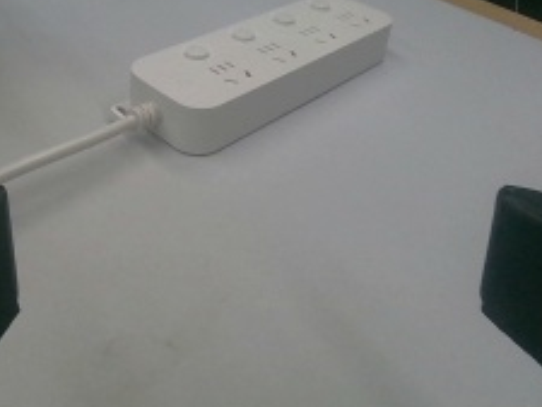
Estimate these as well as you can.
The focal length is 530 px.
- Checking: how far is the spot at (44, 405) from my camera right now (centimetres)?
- Its depth is about 17.2 centimetres.
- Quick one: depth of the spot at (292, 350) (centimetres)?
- It's roughly 20.6 centimetres from the lens.
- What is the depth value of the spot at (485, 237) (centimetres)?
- Roughly 27.3 centimetres from the viewpoint.
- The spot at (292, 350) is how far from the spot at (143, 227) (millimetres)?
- Somewhere around 87 millimetres.
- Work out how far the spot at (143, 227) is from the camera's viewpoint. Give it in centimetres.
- Depth: 24.0 centimetres.
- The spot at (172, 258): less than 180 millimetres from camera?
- No
